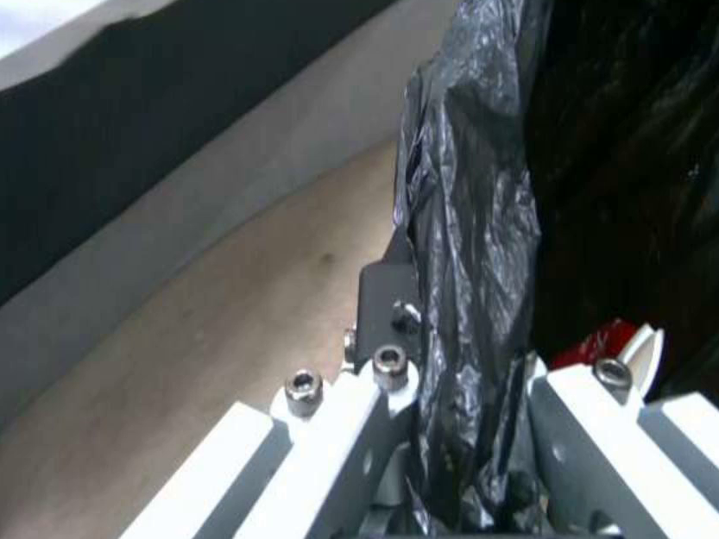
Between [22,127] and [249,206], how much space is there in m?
0.348

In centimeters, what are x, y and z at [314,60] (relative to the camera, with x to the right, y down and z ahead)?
(-6.0, -21.1, 56.1)

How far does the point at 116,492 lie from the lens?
19.20 inches

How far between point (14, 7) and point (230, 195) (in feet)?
1.180

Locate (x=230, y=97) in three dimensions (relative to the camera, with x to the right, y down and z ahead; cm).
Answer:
(-14.7, -14.7, 47.8)

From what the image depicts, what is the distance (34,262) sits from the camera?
0.386 meters

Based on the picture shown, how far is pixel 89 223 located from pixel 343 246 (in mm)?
314

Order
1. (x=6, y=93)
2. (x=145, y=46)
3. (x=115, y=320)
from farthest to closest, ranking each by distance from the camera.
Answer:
(x=115, y=320), (x=145, y=46), (x=6, y=93)

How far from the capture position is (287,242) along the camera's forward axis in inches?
25.18

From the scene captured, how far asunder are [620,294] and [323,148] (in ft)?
1.598

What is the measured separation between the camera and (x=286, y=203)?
2.231ft

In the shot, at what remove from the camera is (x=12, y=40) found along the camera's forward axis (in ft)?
0.890

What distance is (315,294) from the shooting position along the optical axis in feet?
1.900

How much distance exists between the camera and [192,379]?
1.795 ft

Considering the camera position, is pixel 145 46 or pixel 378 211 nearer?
pixel 145 46

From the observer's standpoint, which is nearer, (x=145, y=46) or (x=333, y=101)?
(x=145, y=46)

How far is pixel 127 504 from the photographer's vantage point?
1.569 ft

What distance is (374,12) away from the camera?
59.8cm

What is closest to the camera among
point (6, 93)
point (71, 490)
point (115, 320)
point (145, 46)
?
point (6, 93)

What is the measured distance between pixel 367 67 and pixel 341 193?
14.9 centimetres

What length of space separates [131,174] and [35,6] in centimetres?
15.8

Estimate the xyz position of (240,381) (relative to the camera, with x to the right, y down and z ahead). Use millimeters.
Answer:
(-150, 106, 533)
